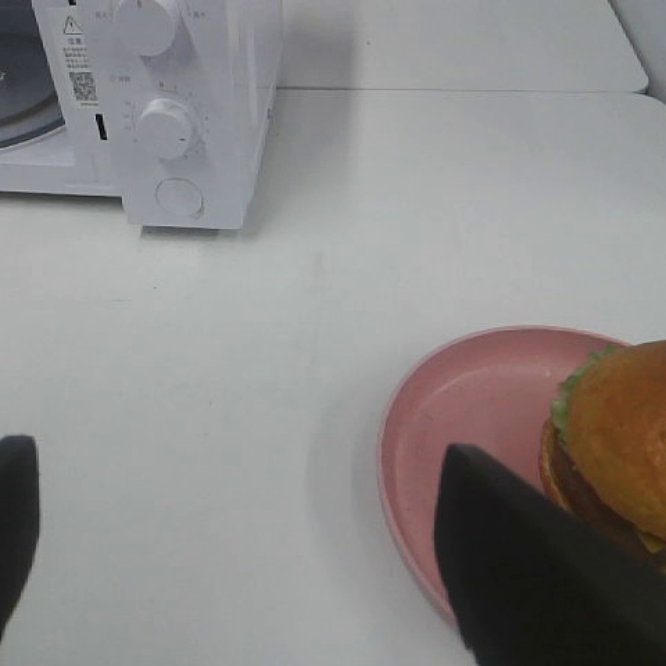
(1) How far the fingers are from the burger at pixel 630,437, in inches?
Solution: 9.5 in
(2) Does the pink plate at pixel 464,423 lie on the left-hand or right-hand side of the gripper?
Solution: Right
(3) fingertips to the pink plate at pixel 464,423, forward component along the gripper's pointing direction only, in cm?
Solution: 25.2 cm
